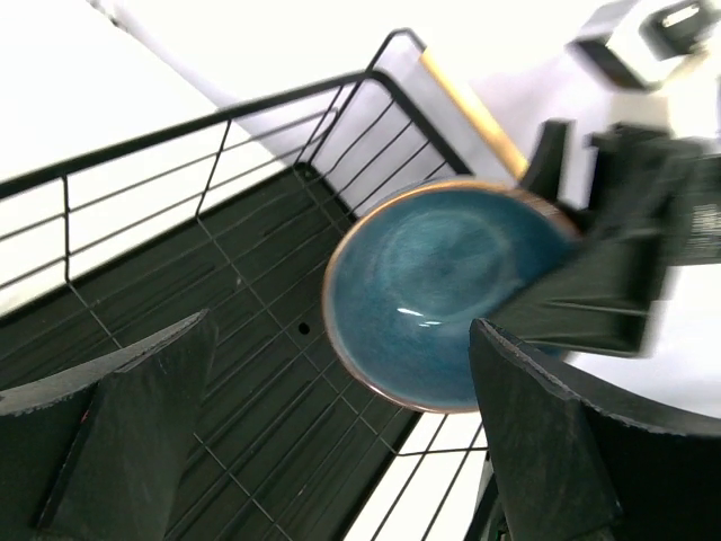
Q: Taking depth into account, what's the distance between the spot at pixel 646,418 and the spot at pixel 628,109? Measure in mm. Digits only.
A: 230
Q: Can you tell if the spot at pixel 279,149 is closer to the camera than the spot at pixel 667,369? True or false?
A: true
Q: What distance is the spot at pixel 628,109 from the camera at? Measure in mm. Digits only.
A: 239
